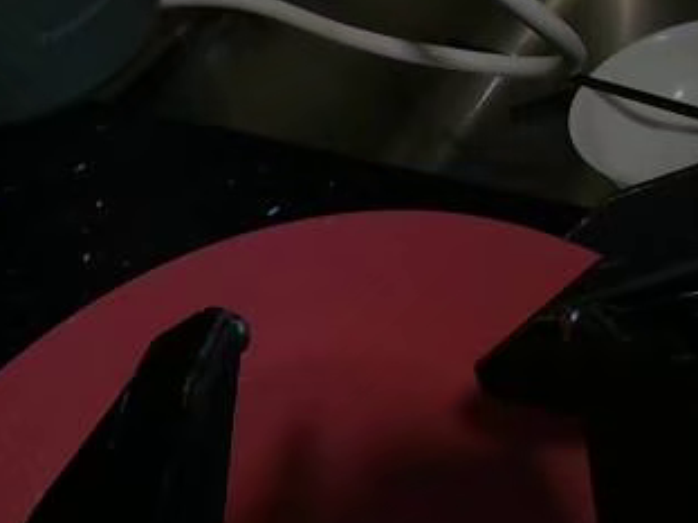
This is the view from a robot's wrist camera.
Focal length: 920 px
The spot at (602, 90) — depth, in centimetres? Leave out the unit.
55.5

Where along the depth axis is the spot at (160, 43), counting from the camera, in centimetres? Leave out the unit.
39.8

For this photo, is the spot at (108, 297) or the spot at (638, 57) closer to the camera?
spot at (108, 297)

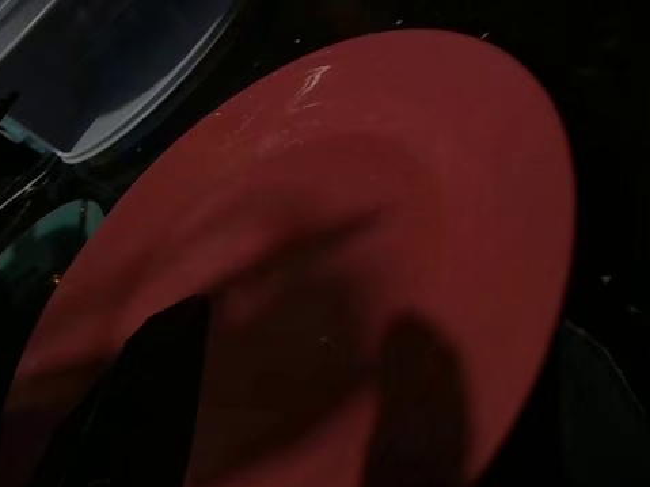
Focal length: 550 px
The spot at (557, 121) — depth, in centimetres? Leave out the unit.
13.1

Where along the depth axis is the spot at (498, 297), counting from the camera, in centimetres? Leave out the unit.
11.4

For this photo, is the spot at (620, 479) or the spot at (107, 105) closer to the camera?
spot at (620, 479)

